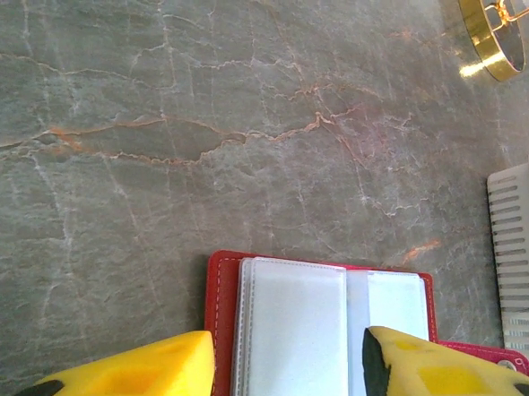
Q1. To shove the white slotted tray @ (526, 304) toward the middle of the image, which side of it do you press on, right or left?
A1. right

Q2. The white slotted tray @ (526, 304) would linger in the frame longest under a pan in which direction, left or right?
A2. right

